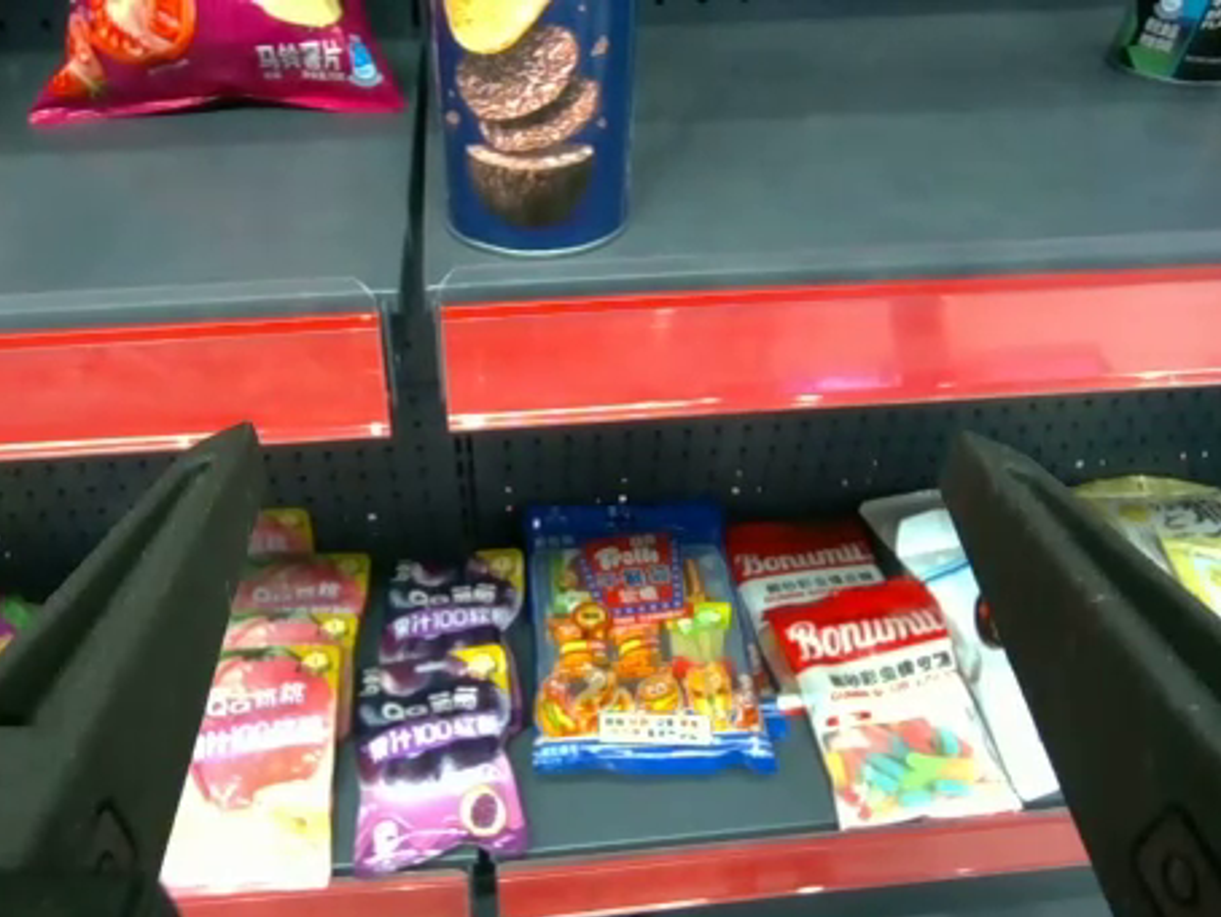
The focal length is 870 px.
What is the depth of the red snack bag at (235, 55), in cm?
39.0
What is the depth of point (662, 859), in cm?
56.5
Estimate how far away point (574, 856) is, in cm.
56.2
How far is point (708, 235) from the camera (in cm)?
29.2
